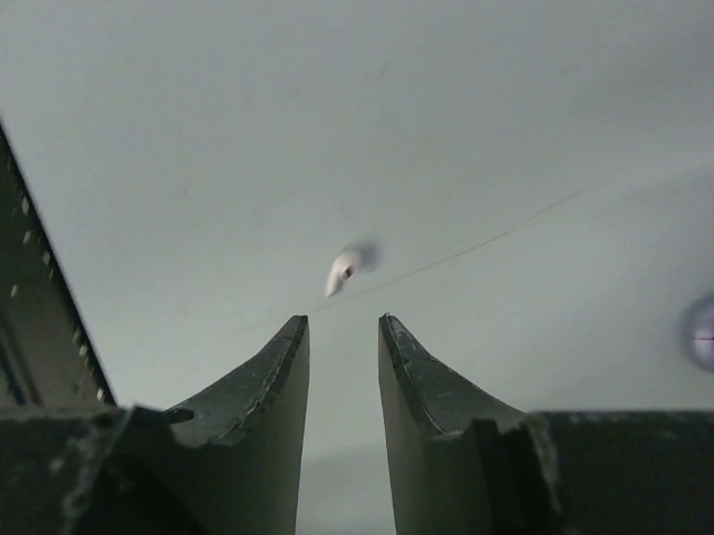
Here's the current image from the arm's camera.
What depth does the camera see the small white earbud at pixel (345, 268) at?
0.301 metres.

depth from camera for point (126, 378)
0.319 metres.

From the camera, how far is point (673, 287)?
0.290 metres.

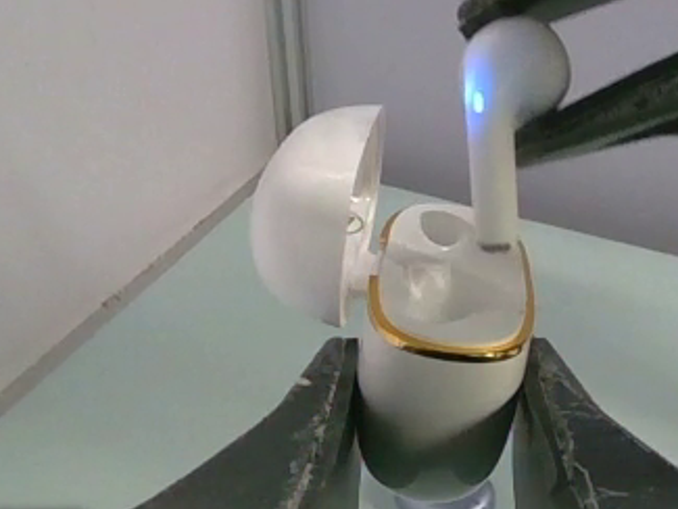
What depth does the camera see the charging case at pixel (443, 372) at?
0.112 metres.

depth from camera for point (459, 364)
0.111 metres.

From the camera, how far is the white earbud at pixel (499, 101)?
0.115 metres.

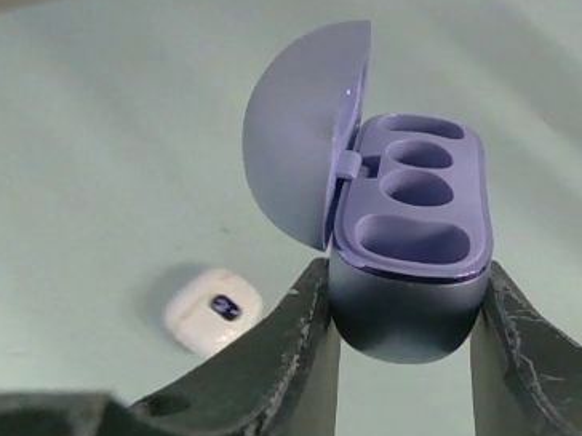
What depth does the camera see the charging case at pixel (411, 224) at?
0.113 metres.

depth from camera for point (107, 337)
0.424 metres.

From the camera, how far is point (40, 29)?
0.558 metres.

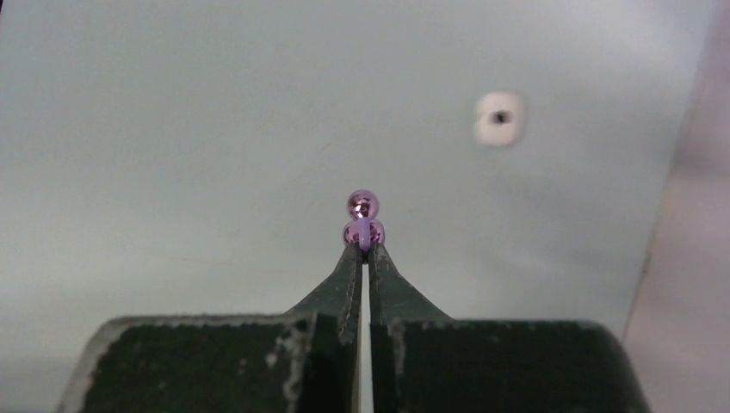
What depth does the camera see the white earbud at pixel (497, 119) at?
0.371 metres.

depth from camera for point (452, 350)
0.033 metres.

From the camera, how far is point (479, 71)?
0.375 metres.

